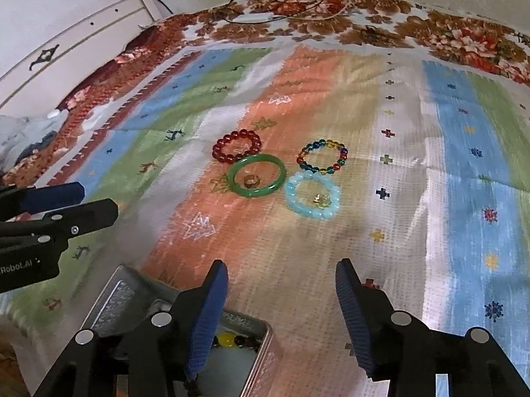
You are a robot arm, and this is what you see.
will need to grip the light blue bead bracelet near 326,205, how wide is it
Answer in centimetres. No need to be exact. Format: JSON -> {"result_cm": 6}
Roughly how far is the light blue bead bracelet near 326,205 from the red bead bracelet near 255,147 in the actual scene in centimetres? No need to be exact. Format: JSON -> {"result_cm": 14}
